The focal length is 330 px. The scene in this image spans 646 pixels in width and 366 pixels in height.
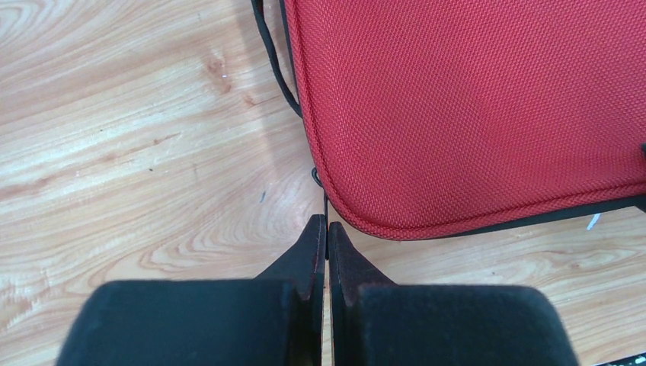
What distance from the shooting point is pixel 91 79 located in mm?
242

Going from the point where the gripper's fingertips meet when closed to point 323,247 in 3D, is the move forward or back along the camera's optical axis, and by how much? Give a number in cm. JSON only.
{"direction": "back", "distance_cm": 4.0}

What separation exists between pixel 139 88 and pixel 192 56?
4.6 cm

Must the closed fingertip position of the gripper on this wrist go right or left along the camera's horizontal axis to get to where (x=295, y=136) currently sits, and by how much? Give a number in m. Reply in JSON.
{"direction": "left", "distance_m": 0.024}

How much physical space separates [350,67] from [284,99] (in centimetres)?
10.6

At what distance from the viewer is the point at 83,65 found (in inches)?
9.51

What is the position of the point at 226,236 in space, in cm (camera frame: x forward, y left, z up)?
(24.2, 7.5, -3.7)

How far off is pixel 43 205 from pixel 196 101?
143mm

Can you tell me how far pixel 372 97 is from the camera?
0.461ft

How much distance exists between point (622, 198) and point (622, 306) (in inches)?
5.83

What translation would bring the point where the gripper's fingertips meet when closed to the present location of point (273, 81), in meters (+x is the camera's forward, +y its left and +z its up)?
(0.088, 0.039, 0.094)

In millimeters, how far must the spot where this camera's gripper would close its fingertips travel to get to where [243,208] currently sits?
111

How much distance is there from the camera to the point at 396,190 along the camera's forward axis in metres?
0.142

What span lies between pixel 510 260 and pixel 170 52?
290 millimetres

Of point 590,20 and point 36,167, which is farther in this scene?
point 36,167

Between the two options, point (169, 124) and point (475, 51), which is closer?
point (475, 51)

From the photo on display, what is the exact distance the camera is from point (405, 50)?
0.461ft

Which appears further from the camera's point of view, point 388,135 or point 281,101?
point 281,101

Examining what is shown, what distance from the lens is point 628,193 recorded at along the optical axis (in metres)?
0.141

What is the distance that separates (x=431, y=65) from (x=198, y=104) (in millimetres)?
172

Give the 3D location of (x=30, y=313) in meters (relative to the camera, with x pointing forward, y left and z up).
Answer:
(0.249, 0.228, -0.097)

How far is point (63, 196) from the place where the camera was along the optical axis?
0.245 m

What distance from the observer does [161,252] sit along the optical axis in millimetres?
244

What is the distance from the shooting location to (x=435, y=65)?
0.459ft

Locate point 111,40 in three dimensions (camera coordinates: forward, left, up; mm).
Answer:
(240, 161, 108)
